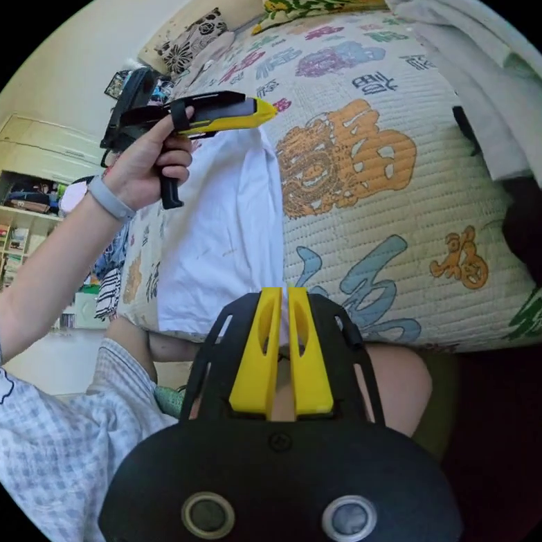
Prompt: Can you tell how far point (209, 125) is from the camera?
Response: 7.3 in

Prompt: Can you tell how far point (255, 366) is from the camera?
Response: 2.7 in

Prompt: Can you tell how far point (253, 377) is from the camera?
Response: 2.5 in

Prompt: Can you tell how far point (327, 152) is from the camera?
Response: 6.8 in

